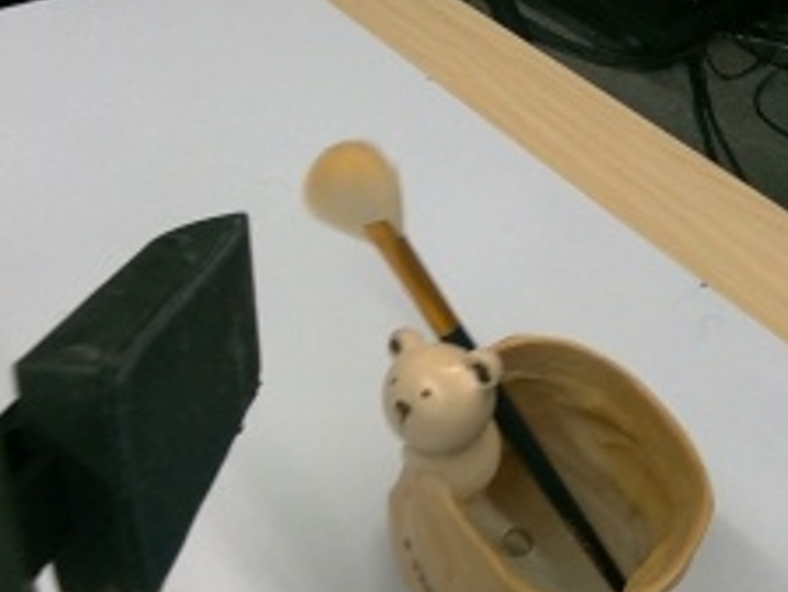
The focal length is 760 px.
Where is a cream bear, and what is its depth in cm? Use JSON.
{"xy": [439, 397], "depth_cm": 17.5}
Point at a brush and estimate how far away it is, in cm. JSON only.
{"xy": [351, 187], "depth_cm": 18.1}
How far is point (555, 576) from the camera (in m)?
0.24
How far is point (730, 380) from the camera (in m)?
0.31
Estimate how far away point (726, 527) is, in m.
0.26
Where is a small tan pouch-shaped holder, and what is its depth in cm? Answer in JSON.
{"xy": [502, 572], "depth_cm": 17.2}
